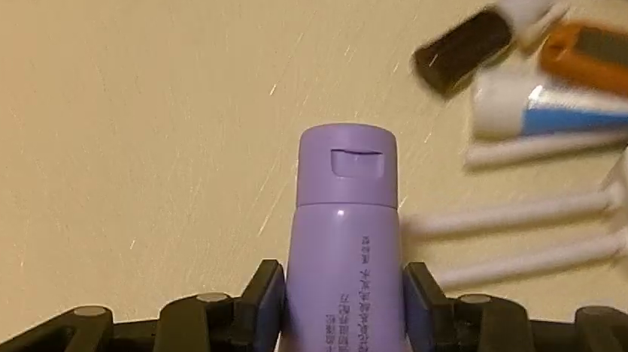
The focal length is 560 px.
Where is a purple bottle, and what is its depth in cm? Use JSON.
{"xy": [341, 246], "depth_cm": 13.9}
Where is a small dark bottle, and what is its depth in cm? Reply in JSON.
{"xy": [474, 49], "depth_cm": 25.6}
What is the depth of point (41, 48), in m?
0.31
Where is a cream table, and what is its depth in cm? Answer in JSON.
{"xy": [98, 126], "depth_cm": 27.9}
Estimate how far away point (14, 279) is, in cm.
24.4
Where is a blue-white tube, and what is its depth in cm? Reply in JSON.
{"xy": [579, 114], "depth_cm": 22.5}
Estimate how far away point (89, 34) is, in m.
0.31
